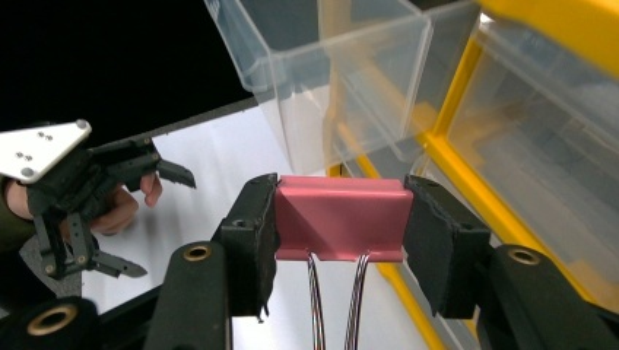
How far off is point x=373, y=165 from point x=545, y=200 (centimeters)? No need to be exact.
16
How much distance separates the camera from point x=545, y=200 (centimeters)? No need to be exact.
14
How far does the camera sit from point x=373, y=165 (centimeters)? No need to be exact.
30
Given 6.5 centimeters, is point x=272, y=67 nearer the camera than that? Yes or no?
no
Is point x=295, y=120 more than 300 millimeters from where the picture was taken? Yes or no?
no
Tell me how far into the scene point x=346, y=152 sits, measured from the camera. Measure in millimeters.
187
